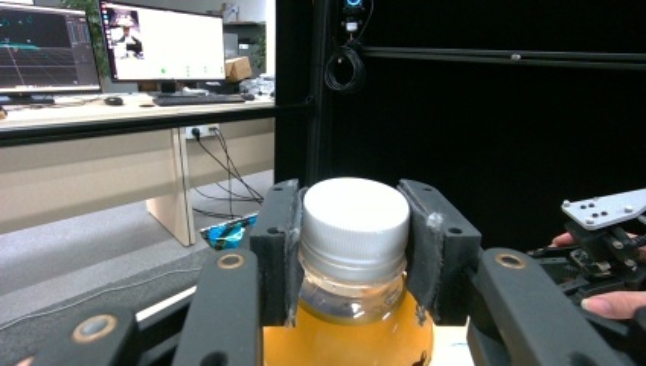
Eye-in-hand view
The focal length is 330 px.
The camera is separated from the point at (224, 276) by six centimetres.
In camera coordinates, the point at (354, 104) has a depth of one hundred forty centimetres.
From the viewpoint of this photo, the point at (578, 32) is eighty-nine centimetres away.
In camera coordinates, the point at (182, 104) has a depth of one hundred fifty-four centimetres.
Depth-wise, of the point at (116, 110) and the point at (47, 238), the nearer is the point at (116, 110).
